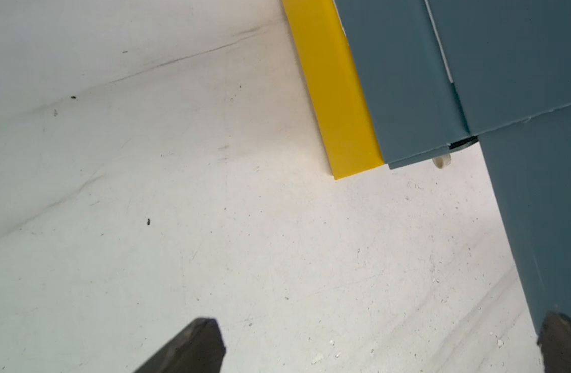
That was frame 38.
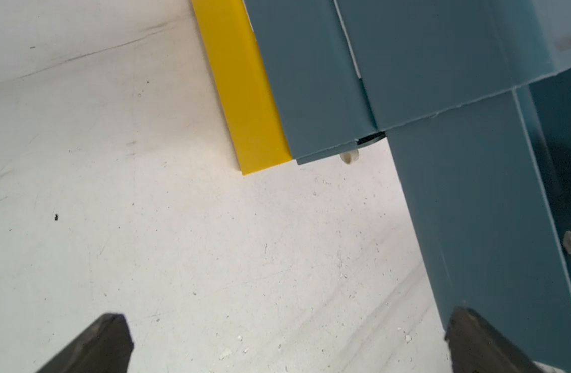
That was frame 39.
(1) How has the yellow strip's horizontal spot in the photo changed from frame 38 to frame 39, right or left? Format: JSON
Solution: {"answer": "left"}
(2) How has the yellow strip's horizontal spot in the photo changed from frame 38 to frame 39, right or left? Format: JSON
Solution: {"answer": "left"}
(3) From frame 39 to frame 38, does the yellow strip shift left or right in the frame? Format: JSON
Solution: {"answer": "right"}
